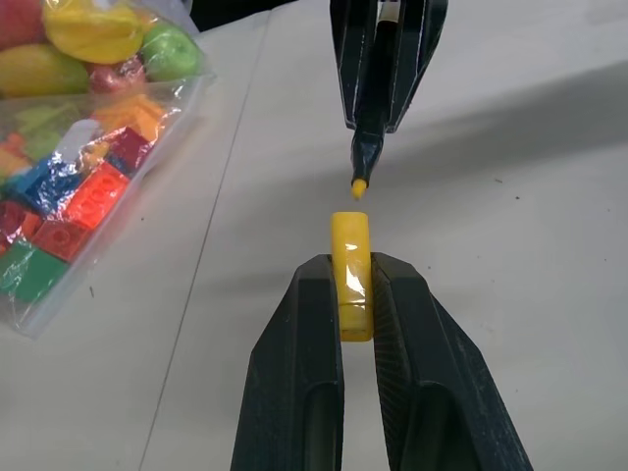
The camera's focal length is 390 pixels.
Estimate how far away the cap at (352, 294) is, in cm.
9.6
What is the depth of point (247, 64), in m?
0.484
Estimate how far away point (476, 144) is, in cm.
26.8
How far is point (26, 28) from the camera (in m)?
0.386
